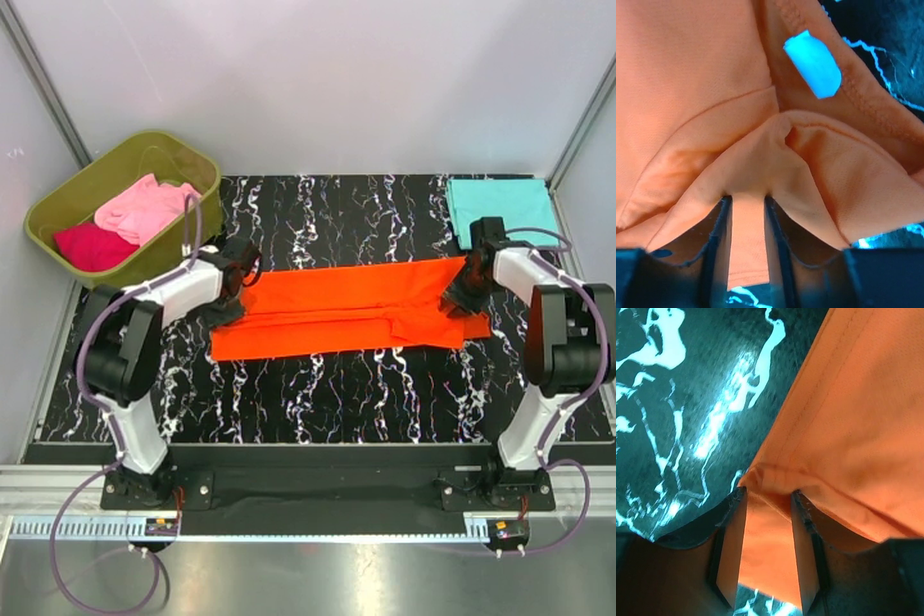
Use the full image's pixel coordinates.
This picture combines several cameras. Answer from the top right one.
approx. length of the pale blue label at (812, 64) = 3 cm
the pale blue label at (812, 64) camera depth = 10 cm
